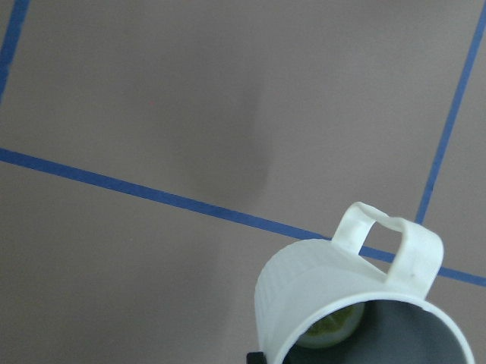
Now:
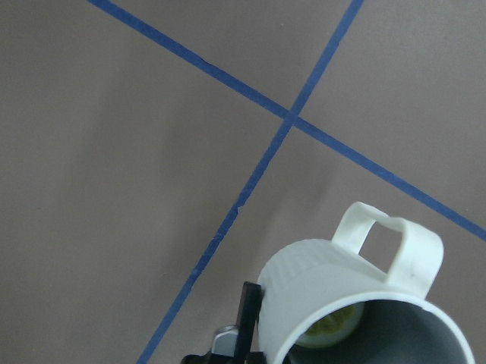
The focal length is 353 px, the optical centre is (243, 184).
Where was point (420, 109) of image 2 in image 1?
out of view
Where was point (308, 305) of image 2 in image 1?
moved
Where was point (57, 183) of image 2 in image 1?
out of view
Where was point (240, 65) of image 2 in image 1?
hidden
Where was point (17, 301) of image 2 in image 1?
out of view
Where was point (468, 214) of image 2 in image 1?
out of view
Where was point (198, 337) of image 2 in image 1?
out of view
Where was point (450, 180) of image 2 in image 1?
out of view
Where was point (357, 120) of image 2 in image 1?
[459, 247]
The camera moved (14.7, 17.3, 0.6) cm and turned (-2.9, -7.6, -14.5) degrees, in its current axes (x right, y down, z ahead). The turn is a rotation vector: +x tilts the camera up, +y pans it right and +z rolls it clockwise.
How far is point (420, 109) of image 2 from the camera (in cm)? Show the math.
Same point in image 1: out of view, so can't triangulate
Depth by eye ≈ 34.4 cm
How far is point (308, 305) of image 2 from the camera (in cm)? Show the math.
Same point in image 1: it moved, so can't triangulate
Depth by eye ≈ 14.7 cm
